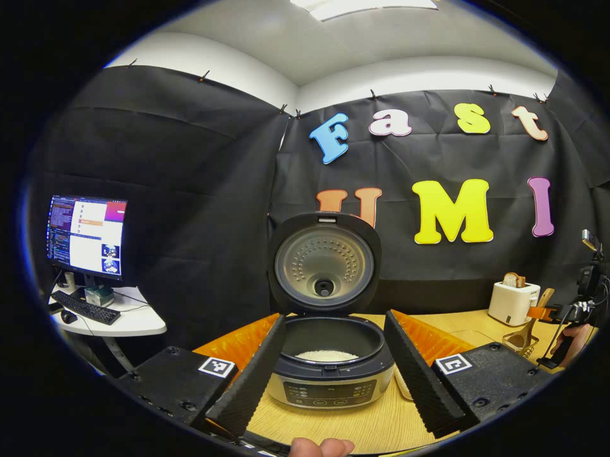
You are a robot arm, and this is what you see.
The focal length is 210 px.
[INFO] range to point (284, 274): 16 in
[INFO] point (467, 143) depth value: 23 in
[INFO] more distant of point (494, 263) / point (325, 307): point (494, 263)
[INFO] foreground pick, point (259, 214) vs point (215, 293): point (215, 293)
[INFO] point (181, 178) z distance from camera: 29 in
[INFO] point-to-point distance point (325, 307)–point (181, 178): 32 in
